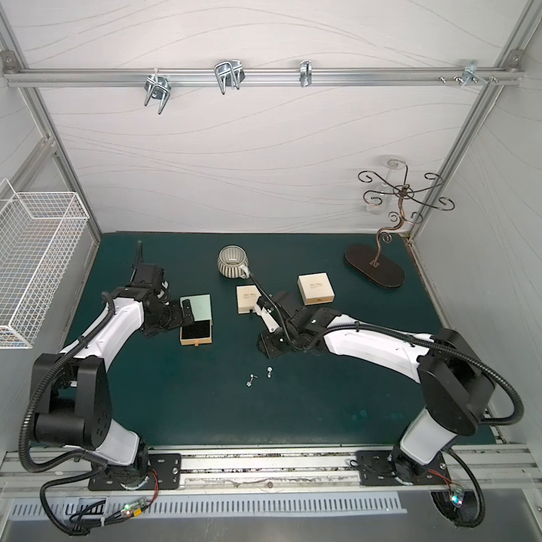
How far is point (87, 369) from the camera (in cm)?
44.6
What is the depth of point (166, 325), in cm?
79.0
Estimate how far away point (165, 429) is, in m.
0.83
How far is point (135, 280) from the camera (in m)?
0.73
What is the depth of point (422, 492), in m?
0.72
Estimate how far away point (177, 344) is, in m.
0.95
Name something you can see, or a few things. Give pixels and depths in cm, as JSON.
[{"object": "large cream jewelry box", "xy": [315, 289], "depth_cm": 104.7}, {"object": "white slotted cable duct", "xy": [279, 505], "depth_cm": 71.4}, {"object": "grey ribbed ceramic cup", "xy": [235, 265], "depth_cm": 105.5}, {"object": "black metal jewelry stand", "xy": [366, 259], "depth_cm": 113.6}]
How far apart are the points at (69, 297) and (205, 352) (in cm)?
48.7
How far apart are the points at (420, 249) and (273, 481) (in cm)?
97.6
